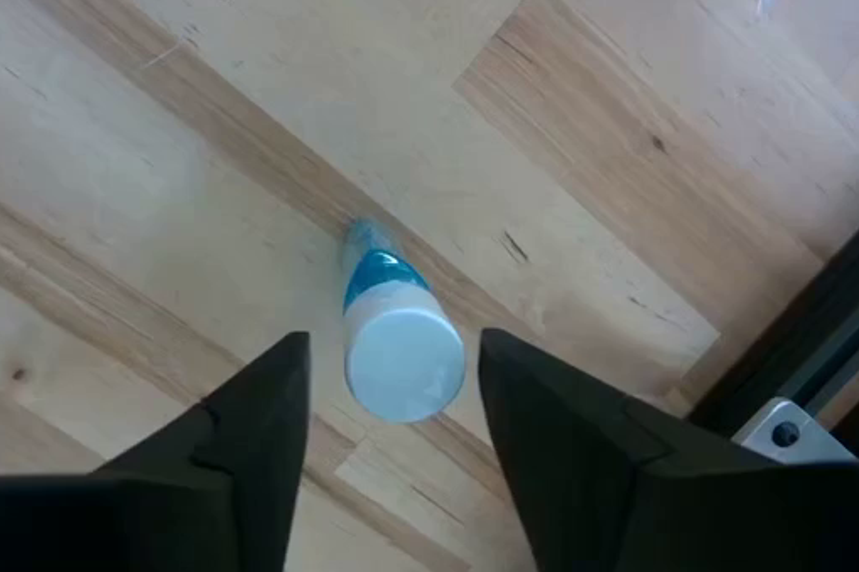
- Width of the white cylindrical container please. Measure in inches. Answer in a sentence.
- Edge to edge, the white cylindrical container spans 0.7 inches.
